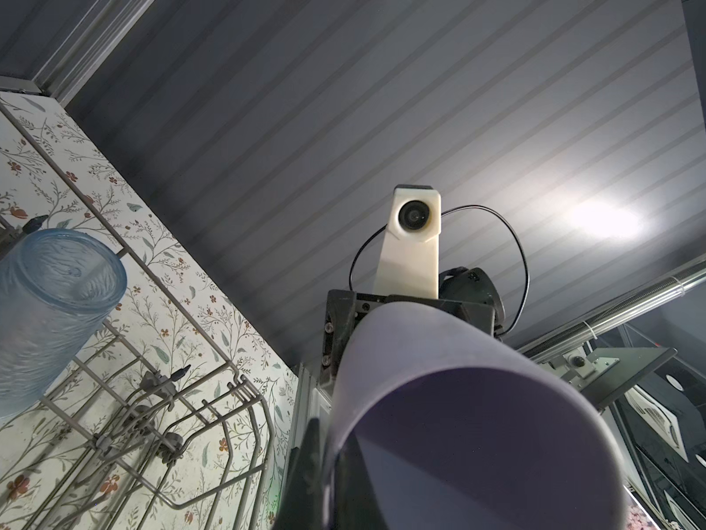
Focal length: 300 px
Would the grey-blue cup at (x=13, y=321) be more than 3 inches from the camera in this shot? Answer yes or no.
Yes.
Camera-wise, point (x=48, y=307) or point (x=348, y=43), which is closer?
Point (x=48, y=307).
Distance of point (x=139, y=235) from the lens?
19.4 inches.
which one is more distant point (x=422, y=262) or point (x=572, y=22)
Point (x=572, y=22).
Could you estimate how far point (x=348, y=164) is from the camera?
23.0 inches.
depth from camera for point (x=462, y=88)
21.7 inches.
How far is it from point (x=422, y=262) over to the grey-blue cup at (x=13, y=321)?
10.6 inches.
